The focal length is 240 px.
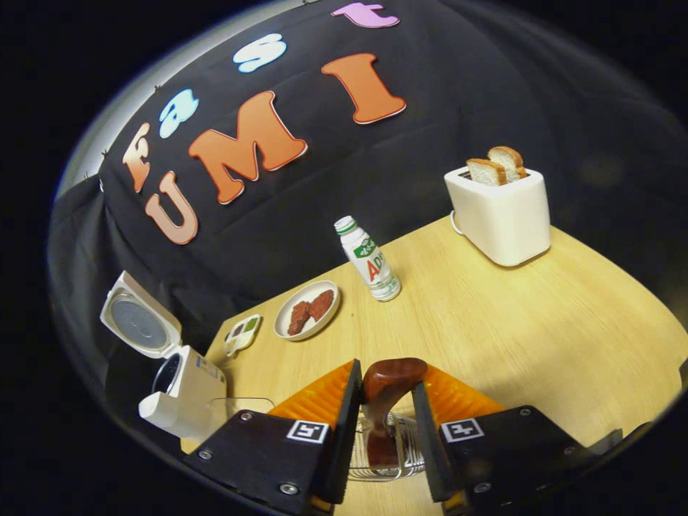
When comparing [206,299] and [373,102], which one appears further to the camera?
[206,299]

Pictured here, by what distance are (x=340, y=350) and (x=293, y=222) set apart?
506 mm

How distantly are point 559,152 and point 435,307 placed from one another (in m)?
0.824

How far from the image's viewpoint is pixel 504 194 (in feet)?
0.833

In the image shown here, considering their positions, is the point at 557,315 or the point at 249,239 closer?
the point at 557,315

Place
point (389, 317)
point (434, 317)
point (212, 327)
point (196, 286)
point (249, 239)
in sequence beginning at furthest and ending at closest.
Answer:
point (212, 327), point (196, 286), point (249, 239), point (389, 317), point (434, 317)

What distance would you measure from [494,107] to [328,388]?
33.84 inches

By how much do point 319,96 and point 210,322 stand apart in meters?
1.276

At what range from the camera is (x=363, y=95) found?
1.690 feet

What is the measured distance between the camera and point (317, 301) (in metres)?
0.576

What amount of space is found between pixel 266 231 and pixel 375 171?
42.4cm

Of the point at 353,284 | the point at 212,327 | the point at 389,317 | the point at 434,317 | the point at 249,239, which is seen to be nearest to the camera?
the point at 434,317

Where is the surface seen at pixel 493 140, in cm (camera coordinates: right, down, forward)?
(44.7, -43.5, 52.5)

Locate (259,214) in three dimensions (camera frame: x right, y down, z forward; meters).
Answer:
(-0.293, -0.165, 0.739)

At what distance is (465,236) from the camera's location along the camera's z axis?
1.629 feet

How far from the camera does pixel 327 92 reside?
1.694ft

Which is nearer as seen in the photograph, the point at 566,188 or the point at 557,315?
the point at 557,315

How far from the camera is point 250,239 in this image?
0.794m

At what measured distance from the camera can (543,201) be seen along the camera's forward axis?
24.3 cm

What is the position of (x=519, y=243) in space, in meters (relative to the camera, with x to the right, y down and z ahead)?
(0.275, -0.029, 0.288)

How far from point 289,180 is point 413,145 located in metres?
0.395

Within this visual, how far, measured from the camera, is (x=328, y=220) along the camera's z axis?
0.743 m

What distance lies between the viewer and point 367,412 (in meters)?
0.116
